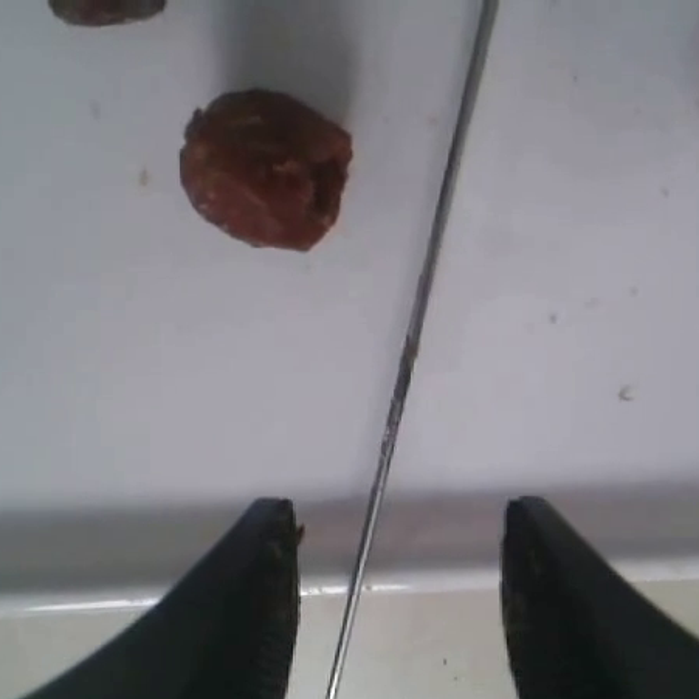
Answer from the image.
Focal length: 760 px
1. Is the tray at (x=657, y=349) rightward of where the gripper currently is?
Yes.
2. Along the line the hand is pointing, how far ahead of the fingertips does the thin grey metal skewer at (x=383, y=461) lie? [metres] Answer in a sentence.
The fingertips would draw level with the thin grey metal skewer at (x=383, y=461) after a forward move of 0.042 m.
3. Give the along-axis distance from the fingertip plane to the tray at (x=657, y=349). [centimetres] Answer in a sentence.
Ignoring sideways offset, the tray at (x=657, y=349) is ahead of the fingertips along the gripper's axis by 4.6 cm.
